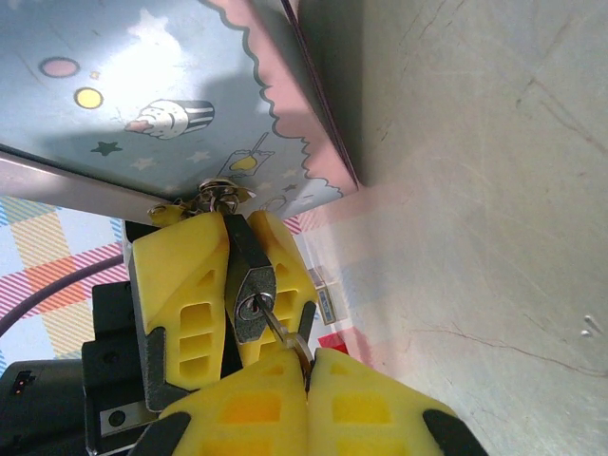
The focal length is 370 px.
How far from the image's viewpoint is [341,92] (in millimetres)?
187

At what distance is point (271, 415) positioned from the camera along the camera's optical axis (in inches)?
2.76

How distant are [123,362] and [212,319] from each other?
0.064 meters

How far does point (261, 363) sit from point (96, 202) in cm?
7.9

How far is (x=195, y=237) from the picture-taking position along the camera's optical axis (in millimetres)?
113

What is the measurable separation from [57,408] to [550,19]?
247 millimetres

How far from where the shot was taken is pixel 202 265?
10.9 centimetres

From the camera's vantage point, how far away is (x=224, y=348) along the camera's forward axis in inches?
5.49

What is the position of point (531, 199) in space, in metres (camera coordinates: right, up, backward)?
(0.049, 0.006, -0.079)

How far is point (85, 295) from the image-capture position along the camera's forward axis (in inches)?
27.16

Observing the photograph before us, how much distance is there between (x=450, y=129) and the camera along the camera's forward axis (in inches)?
3.98

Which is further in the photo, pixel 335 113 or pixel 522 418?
pixel 335 113

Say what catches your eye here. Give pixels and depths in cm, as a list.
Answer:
- key (282, 335): 9.8 cm
- pastel tin (142, 76): 8.4 cm

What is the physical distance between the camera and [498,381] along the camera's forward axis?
0.118 meters

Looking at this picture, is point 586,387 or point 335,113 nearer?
point 586,387

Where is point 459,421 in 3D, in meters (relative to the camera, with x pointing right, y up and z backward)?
(0.026, -0.031, -0.061)

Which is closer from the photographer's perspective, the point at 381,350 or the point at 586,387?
the point at 586,387
